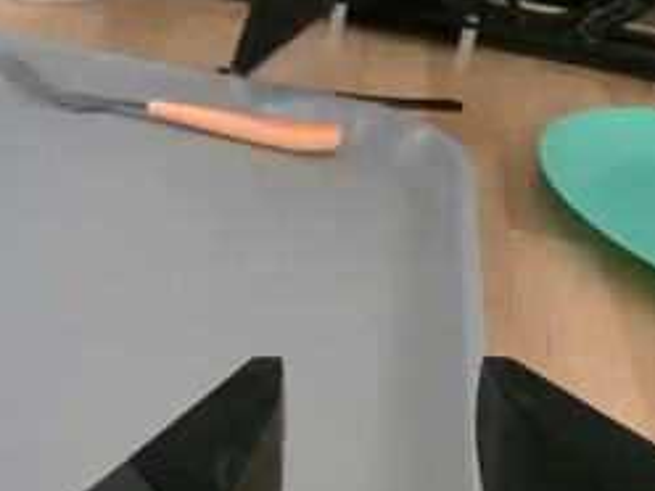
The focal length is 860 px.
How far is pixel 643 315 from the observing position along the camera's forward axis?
0.429m

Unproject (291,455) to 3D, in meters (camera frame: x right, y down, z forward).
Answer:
(-0.013, 0.073, 0.297)

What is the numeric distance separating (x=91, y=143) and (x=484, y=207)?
225 mm

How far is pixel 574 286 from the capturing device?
44.0 cm

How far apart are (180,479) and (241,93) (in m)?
0.457

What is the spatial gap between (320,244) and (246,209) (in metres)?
0.044

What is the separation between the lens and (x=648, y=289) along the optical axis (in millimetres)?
452

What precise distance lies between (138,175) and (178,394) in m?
0.168

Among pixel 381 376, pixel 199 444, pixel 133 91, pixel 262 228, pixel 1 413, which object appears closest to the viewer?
pixel 199 444

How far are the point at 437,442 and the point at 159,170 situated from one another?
225 millimetres

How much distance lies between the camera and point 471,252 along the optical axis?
39.5 centimetres

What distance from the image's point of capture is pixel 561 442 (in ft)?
0.258

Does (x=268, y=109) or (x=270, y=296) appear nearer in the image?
(x=270, y=296)

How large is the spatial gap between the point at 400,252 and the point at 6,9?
14.73 inches

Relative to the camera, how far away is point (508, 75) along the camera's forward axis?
720mm

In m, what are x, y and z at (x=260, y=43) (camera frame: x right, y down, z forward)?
(-0.035, -0.103, 0.438)

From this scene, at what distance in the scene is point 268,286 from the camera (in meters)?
0.383

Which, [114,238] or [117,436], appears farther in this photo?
[114,238]

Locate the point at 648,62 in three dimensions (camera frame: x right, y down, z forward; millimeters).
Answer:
(283, -163, 765)

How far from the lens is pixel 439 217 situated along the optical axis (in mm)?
449

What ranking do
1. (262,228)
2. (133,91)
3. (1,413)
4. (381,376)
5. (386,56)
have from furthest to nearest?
(386,56), (133,91), (262,228), (381,376), (1,413)

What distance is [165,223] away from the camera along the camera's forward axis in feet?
1.353

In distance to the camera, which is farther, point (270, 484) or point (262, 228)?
point (262, 228)
